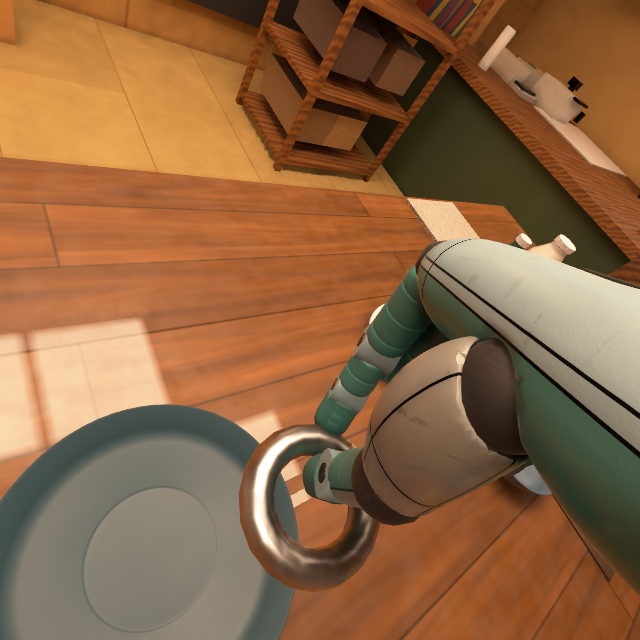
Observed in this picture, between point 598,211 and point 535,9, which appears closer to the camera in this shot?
point 598,211

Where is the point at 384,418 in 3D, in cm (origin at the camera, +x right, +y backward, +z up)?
(1.7, -10.1, -2.6)

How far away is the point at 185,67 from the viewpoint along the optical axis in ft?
8.417

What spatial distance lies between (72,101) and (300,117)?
45.03 inches

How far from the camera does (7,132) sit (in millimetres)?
1592

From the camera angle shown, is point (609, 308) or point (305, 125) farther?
point (305, 125)

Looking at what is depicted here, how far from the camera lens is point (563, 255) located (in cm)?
110.2

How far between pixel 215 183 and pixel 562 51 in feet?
14.857

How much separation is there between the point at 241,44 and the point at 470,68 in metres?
1.683

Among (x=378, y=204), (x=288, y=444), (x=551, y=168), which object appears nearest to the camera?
(x=288, y=444)

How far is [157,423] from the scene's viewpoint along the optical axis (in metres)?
0.474

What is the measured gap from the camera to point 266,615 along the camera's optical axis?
0.419m

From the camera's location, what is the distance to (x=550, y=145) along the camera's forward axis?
2.383 metres

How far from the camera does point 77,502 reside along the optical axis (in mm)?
410

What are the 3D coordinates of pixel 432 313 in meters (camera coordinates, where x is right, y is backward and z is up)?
(0.035, -0.120, 0.002)

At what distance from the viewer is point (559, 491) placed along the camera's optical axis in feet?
0.214

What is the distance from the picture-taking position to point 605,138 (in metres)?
3.561

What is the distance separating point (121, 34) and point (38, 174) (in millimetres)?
2502

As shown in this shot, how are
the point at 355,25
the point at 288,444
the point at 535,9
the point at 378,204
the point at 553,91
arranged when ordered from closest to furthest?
the point at 288,444 → the point at 378,204 → the point at 355,25 → the point at 553,91 → the point at 535,9

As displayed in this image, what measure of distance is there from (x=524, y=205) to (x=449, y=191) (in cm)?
55.9

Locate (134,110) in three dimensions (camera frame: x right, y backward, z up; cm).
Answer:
(-100.7, -206.5, 113.7)

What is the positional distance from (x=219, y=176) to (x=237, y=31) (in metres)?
1.488

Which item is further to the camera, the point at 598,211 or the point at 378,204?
the point at 598,211
